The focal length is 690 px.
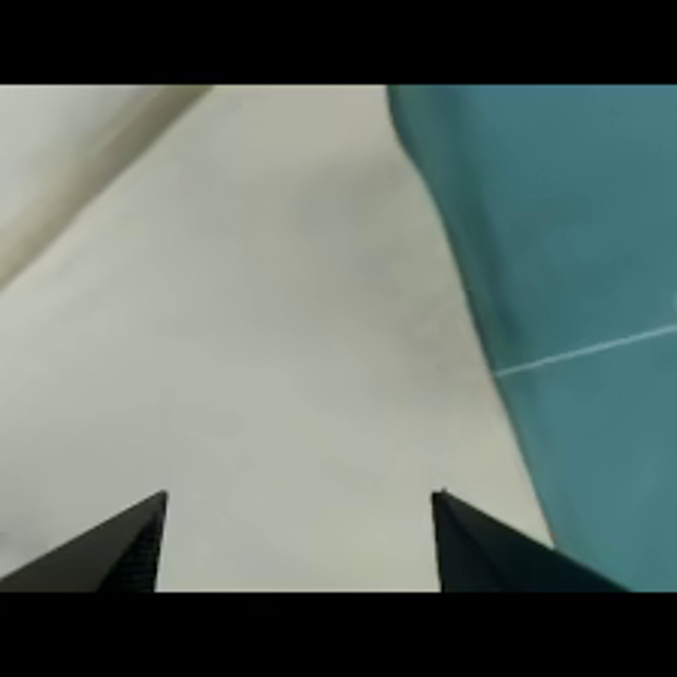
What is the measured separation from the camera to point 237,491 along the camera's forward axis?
29.2 centimetres

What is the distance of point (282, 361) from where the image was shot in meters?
0.25

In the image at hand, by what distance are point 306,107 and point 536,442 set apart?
0.401 ft

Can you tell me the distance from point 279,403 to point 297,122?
10.0cm

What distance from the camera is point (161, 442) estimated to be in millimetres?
310

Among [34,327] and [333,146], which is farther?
[34,327]

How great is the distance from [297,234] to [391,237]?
3.5cm

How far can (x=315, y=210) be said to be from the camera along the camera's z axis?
0.726 ft

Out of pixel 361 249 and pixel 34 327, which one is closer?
pixel 361 249

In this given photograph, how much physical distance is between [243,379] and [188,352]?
28 mm

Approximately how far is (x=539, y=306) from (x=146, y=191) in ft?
0.49

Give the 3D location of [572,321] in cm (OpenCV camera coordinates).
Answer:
(7.5, -1.5, 18.8)

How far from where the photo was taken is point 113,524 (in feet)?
0.55

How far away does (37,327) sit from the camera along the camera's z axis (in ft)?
1.08

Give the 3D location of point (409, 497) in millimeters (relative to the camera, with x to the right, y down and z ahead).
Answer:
(40, 42, 241)

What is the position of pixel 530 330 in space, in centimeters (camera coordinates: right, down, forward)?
(6.7, -1.3, 19.5)

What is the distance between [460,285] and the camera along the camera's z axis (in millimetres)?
202

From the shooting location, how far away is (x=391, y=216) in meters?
0.21

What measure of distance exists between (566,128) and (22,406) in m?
0.29

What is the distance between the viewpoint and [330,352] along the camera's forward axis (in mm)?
238

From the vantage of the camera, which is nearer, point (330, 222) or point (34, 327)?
point (330, 222)
